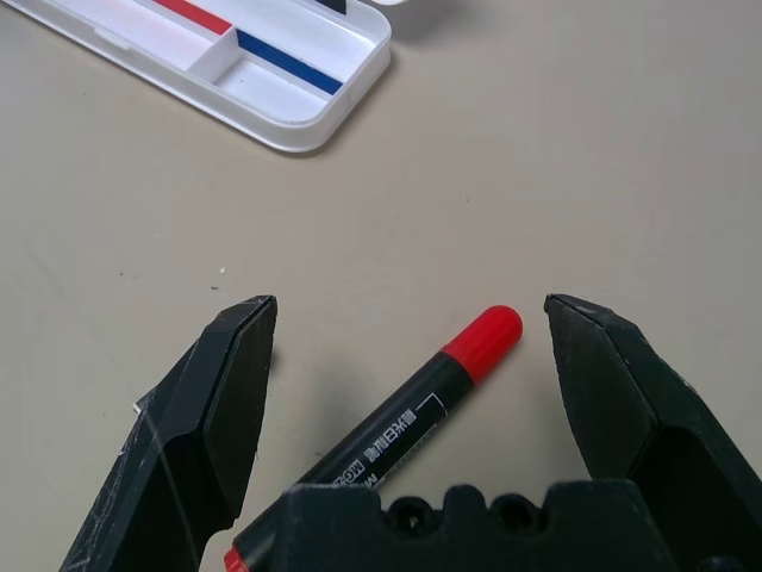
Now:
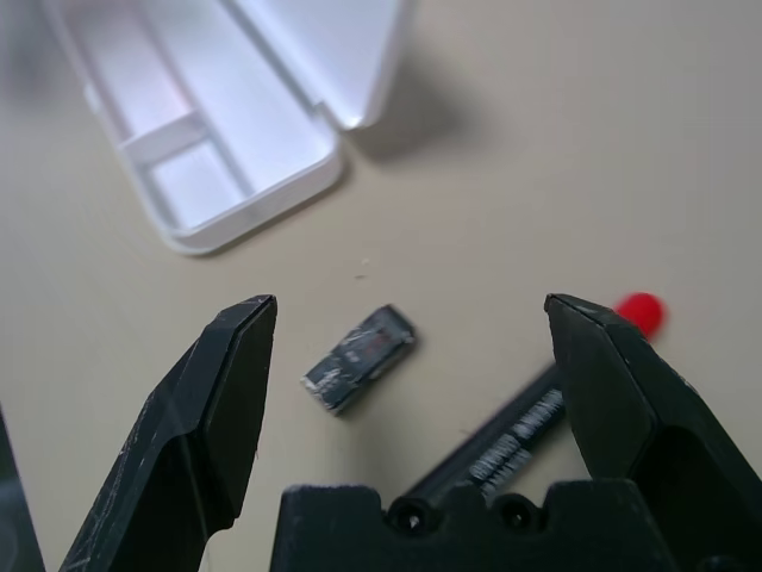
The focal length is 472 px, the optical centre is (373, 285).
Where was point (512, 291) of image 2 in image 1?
[377, 305]
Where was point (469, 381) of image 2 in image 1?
[326, 401]
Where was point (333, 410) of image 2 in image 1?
hidden
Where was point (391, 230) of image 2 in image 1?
[254, 238]
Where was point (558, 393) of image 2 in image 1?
[410, 415]
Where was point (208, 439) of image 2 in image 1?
on the gripper
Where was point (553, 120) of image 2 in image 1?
[432, 129]
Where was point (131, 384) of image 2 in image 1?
out of view
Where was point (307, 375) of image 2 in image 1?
[143, 399]
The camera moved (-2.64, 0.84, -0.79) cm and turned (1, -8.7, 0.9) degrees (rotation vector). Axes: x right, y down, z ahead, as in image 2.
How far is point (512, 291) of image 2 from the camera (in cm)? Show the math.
Same point in image 1: (377, 305)
Lens distortion: small
Corrected for the turn = (377, 305) rotated by (-1, 8.7, -0.9) degrees = (450, 313)
Disparity in x = 450 - 512 = -62 px
Pixels from centre = 450 - 373 = 77 px
Depth = (focal length · move right - pixels from centre · move ahead) / disparity = (472 · (-2.64) - 77 · (-0.79)) / (-62) = (-1246.08 - (-60.83)) / (-62) = -1185.25 / (-62) = 19.1 cm
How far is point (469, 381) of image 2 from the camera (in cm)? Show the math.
Same point in image 1: (326, 401)
Lens distortion: small
Corrected for the turn = (326, 401) rotated by (-1, 8.7, -0.9) degrees = (400, 410)
Disparity in x = 400 - 469 = -69 px
Pixels from centre = 400 - 373 = 27 px
Depth = (focal length · move right - pixels from centre · move ahead) / disparity = (472 · (-2.64) - 27 · (-0.79)) / (-69) = (-1246.08 - (-21.33)) / (-69) = -1224.75 / (-69) = 17.8 cm
